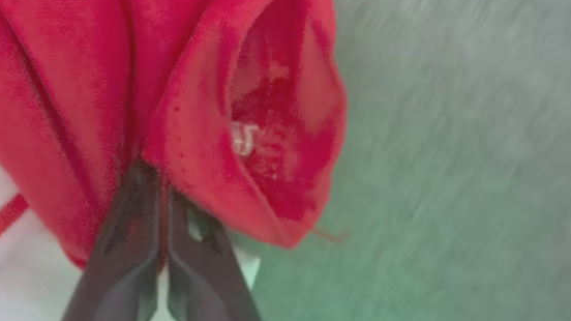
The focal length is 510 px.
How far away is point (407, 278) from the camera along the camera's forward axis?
11.4 cm

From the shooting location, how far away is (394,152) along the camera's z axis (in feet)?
0.354

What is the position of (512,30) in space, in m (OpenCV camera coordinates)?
(0.042, -0.025, 0.108)

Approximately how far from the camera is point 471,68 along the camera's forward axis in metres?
0.107

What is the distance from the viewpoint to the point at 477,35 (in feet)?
0.349

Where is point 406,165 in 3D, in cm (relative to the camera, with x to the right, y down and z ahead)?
(2.2, 0.0, 10.9)

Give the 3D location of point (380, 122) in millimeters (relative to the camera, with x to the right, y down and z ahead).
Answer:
(18, -8, 106)

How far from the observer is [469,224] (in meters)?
0.114

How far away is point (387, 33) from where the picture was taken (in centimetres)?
10.2

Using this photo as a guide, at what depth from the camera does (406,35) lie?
103mm

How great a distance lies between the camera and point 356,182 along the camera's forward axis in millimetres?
108

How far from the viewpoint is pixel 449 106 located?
0.108 meters
